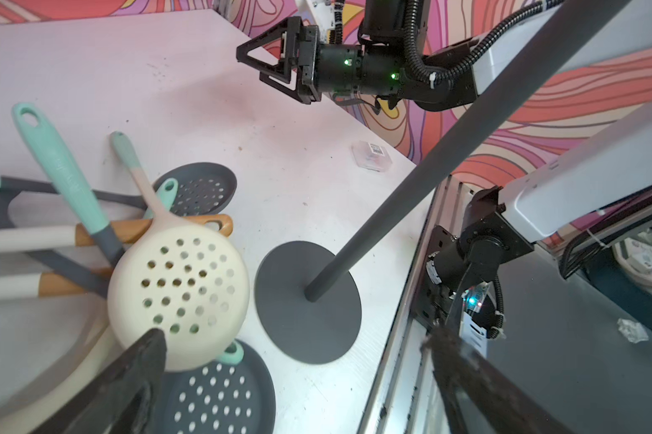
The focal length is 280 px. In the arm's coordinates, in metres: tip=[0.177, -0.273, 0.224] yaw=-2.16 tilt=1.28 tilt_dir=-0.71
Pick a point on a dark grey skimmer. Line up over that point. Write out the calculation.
Dark grey skimmer: pixel (216, 400)
Going straight down, the gripper lands at: (202, 431)
Gap right in the image ≈ 0.007 m
Gap up in the image ≈ 0.020 m
Image right, in the arm's axes = (cos(yaw), sin(yaw)) = (cos(-2.16), sin(-2.16)) = (-0.556, -0.831)
Image up, in the arm's axes = (-sin(yaw), cos(yaw)) = (0.831, -0.556)
Move = gap right × image right + gap up × image up = 0.007 × (-0.556, -0.831) + 0.020 × (0.831, -0.556) = (0.013, -0.017) m
New position = tip + move = (0.177, -0.273) + (0.013, -0.017) = (0.190, -0.290) m
Distance to move = √(0.013² + (-0.017)²) = 0.021 m
Lined up before moving (within 0.02 m)? 0.021 ≥ 0.02, so no
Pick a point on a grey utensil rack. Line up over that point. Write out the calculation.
Grey utensil rack: pixel (416, 183)
Going straight down, the gripper lands at: (202, 431)
Gap right in the image ≈ 0.089 m
Gap up in the image ≈ 0.106 m
Image right, in the arm's axes = (cos(yaw), sin(yaw)) = (cos(-2.16), sin(-2.16)) = (-0.556, -0.831)
Image up, in the arm's axes = (-sin(yaw), cos(yaw)) = (0.831, -0.556)
Move = gap right × image right + gap up × image up = 0.089 × (-0.556, -0.831) + 0.106 × (0.831, -0.556) = (0.039, -0.133) m
New position = tip + move = (0.177, -0.273) + (0.039, -0.133) = (0.216, -0.406) m
Distance to move = √(0.039² + (-0.133)²) = 0.139 m
Lined up before moving (within 0.02 m)? 0.139 ≥ 0.02, so no
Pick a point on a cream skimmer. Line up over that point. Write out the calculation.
Cream skimmer: pixel (181, 282)
Going straight down, the gripper lands at: (202, 431)
Gap right in the image ≈ -0.046 m
Gap up in the image ≈ 0.068 m
Image right, in the arm's axes = (cos(yaw), sin(yaw)) = (cos(-2.16), sin(-2.16)) = (-0.556, -0.831)
Image up, in the arm's axes = (-sin(yaw), cos(yaw)) = (0.831, -0.556)
Move = gap right × image right + gap up × image up = -0.046 × (-0.556, -0.831) + 0.068 × (0.831, -0.556) = (0.082, 0.000) m
New position = tip + move = (0.177, -0.273) + (0.082, 0.000) = (0.259, -0.273) m
Distance to move = √(0.082² + 0.000²) = 0.082 m
Lined up before moving (within 0.02 m)? 0.082 ≥ 0.02, so no
